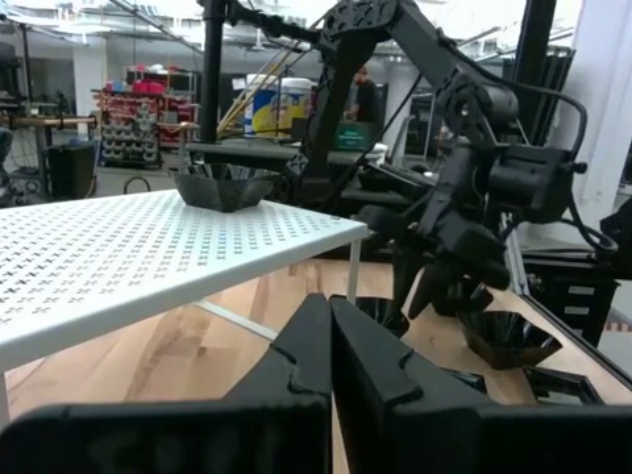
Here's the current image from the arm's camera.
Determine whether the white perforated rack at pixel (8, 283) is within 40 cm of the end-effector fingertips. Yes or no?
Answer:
yes
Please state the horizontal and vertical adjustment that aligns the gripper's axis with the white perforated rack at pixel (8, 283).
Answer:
left 15.9 cm and down 4.0 cm
